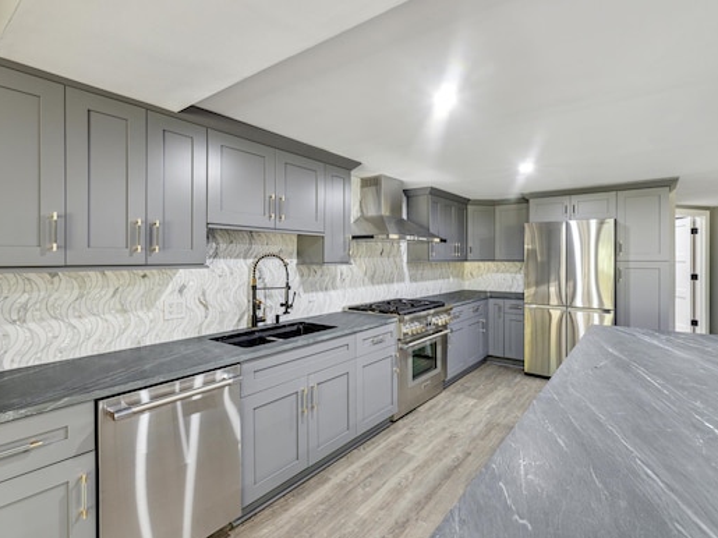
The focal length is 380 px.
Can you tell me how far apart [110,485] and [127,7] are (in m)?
1.81

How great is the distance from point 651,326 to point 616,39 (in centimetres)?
368

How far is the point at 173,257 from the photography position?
2.16m

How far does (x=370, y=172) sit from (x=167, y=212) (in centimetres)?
206

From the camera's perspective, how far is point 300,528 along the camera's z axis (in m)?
2.14

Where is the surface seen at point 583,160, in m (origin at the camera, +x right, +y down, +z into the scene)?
(1.93, -0.93, 3.09)

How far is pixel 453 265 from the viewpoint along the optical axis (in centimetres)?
568

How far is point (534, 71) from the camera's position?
165 centimetres

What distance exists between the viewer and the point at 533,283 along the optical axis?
448cm

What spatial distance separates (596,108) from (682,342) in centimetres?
143

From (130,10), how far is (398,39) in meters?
0.91

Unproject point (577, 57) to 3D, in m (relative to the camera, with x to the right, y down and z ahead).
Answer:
(0.94, -0.90, 1.53)

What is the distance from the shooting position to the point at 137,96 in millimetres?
1907

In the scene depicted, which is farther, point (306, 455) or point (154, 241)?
point (306, 455)

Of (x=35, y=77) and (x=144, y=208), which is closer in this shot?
(x=35, y=77)

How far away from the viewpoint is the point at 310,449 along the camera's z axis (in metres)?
2.54

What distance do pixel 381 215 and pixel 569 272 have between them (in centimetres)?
231

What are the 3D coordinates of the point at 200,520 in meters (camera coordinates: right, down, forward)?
(-0.79, 1.26, 1.95)

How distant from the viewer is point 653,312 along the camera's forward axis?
3.91m

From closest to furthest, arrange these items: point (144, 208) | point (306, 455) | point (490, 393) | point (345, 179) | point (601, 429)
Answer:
1. point (601, 429)
2. point (144, 208)
3. point (306, 455)
4. point (345, 179)
5. point (490, 393)

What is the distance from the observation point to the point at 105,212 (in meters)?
1.91

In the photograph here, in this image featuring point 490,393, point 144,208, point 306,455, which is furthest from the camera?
point 490,393
